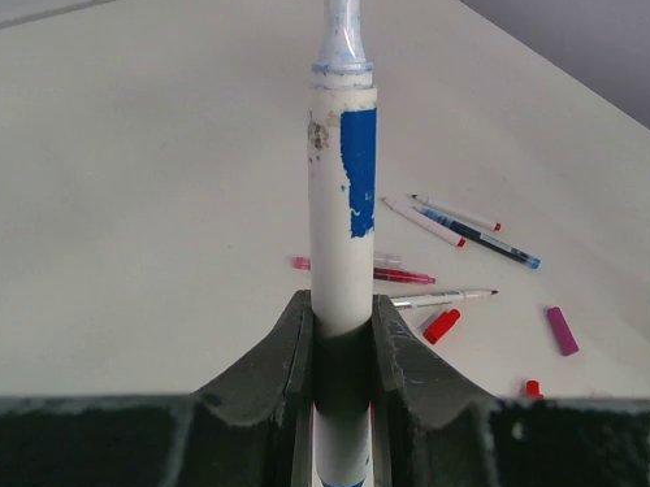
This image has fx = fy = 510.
Measure how far the spot at pixel (427, 181) and the spot at pixel (635, 335) are from each other.
a: 228 mm
b: 132 mm
c: 396 mm
a: 228 mm
What's the as-the-crow-flies distance from the spot at pixel (159, 196) to the spot at pixel (598, 125)?
a: 500 mm
b: 1021 mm
c: 2086 mm
a: 500 mm
I want to know how far the spot at pixel (358, 431) is from the camera.
a: 127 mm
b: 241 mm
a: 127 mm
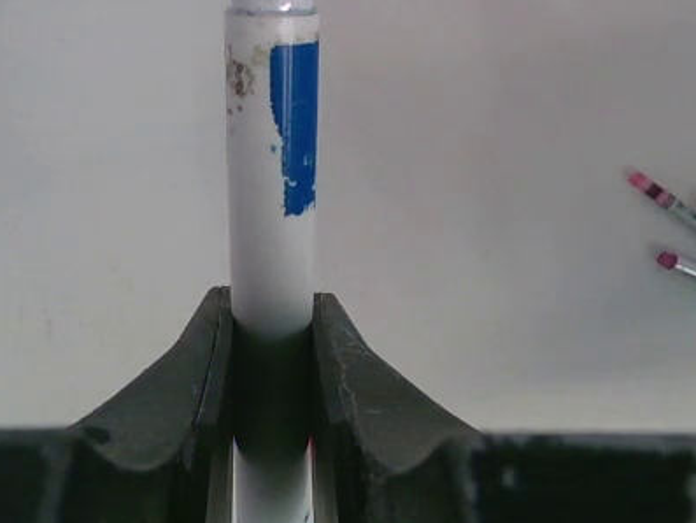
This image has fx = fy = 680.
Measure how far the spot at pixel (16, 343) and the spot at pixel (9, 360) are from each other.
10 mm.
What's the as-the-crow-flies distance from the spot at pixel (404, 427) to the spot at pixel (577, 144)?
a: 737 mm
b: 420 mm
b: 420 mm
I want to know how far the spot at pixel (607, 358) is from the camera.
a: 689 mm
b: 436 mm
b: 436 mm
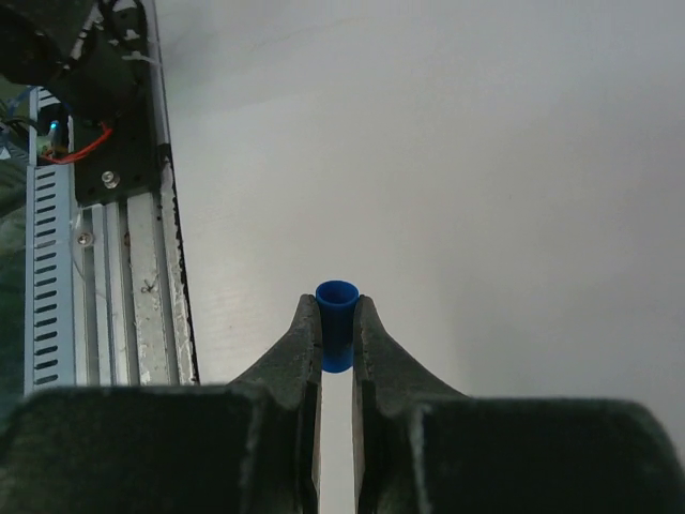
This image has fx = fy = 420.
Measure how far the spot at pixel (628, 222) and the spot at pixel (398, 21) are from each other.
a: 46 mm
b: 144 mm
c: 255 mm
d: 81 mm
c: 255 mm
What's the as-the-crow-flies distance from the spot at pixel (389, 174) to the spot at pixel (4, 302)?
a: 318 mm
b: 1039 mm
c: 575 mm
a: 318 mm
I want to know how far the spot at pixel (628, 222) is from the camera.
a: 297 mm
b: 211 mm
a: 297 mm
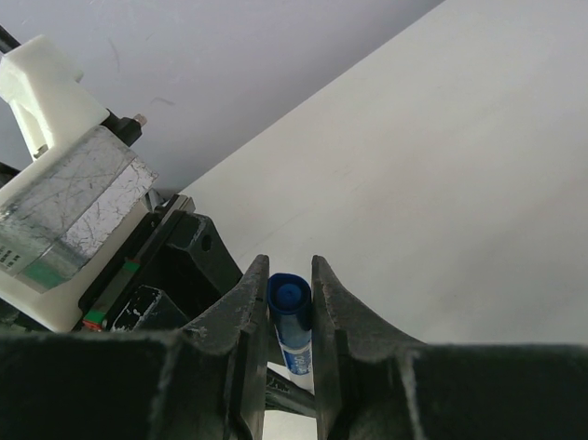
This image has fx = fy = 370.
Measure how far the spot at pixel (280, 16) and the spot at pixel (464, 326) are from each other.
a: 1170 mm
b: 559 mm
c: 267 mm
d: 128 mm
b: 559 mm
What's the as-the-crow-flies distance from the spot at pixel (33, 248) to the spot at pixel (344, 181)?
a: 200 mm
b: 395 mm
c: 783 mm
b: 395 mm
I want to know how far the spot at pixel (488, 215) is from the camera.
a: 233 mm
b: 348 mm
b: 348 mm
